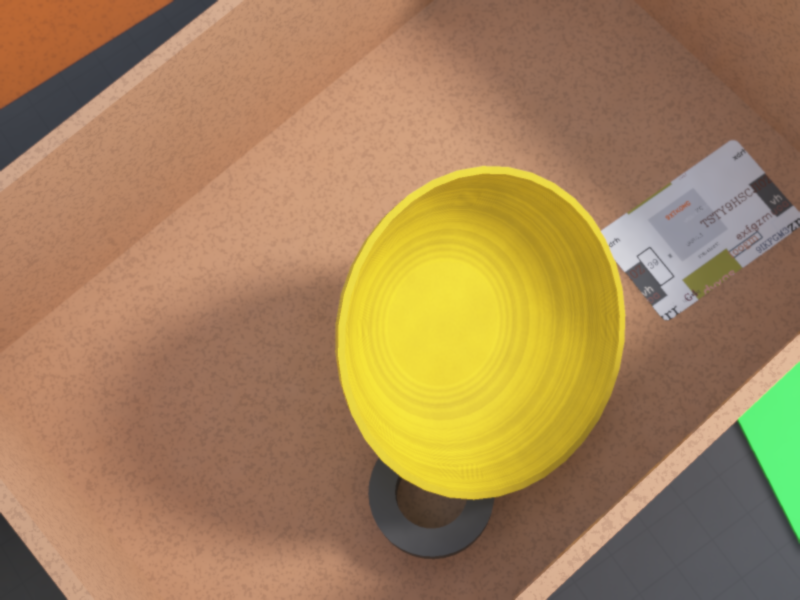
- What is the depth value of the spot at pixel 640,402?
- Approx. 54.1 centimeters.
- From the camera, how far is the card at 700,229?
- Approx. 56.2 centimeters.
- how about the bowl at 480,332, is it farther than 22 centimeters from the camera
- Yes.
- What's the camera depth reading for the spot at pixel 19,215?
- Approx. 48.0 centimeters.
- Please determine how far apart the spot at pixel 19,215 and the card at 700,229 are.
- Approx. 31.2 centimeters.
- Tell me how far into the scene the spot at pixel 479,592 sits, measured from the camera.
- Approx. 52.0 centimeters.
